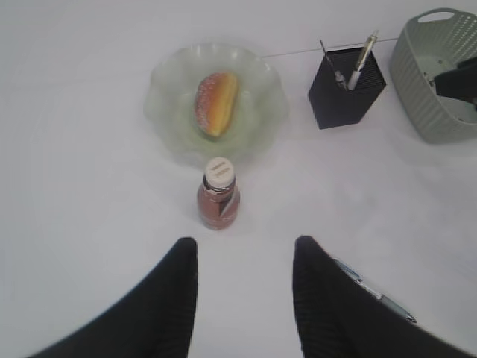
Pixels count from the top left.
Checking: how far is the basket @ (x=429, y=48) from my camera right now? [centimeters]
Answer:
67.8 centimeters
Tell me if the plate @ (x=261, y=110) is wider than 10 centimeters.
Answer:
yes
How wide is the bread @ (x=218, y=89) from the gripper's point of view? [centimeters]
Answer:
5.8 centimeters
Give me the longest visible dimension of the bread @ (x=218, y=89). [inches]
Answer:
4.0 inches
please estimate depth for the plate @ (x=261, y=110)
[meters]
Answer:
0.600 meters
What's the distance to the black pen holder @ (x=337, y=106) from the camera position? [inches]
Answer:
21.6 inches
